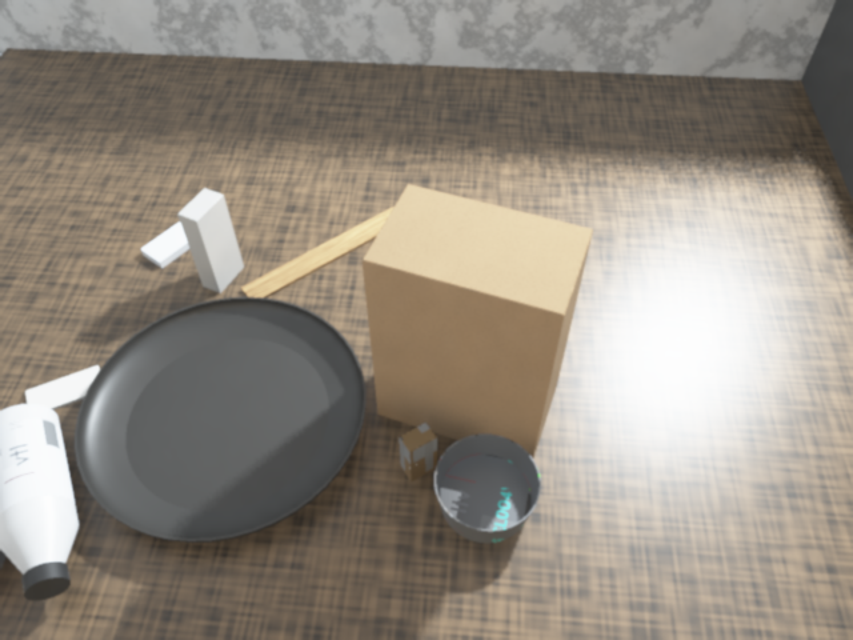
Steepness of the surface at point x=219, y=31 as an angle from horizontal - 90 deg
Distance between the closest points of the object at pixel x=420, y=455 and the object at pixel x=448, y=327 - 2cm
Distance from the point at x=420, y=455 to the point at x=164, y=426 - 23cm
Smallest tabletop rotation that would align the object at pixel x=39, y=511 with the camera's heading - 26 deg
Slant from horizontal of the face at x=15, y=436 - 5 deg
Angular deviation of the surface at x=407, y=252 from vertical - 90 deg
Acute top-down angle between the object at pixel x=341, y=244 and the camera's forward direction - 52 deg
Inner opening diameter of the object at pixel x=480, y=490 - 8cm
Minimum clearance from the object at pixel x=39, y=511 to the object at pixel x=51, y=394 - 3cm
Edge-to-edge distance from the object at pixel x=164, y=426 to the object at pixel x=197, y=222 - 3cm
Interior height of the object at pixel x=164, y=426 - 2cm
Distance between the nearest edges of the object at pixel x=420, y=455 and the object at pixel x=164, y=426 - 4cm
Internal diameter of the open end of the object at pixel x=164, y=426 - 24cm
